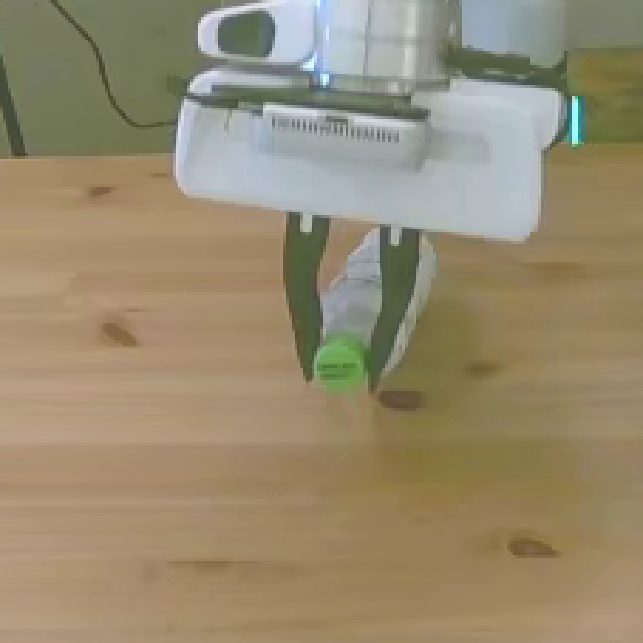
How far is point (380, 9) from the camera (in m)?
0.537
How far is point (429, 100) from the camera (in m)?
0.566
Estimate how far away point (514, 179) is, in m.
0.567
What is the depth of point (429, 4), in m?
0.546
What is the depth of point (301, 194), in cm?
59.2
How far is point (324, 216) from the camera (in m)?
0.602
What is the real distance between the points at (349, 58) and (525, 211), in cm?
11.9
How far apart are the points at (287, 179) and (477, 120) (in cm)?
10.6
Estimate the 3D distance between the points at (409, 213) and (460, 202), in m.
0.028
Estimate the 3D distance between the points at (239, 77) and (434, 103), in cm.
10.2
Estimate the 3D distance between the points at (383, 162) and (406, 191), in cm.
1.9
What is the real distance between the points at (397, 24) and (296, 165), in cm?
9.7
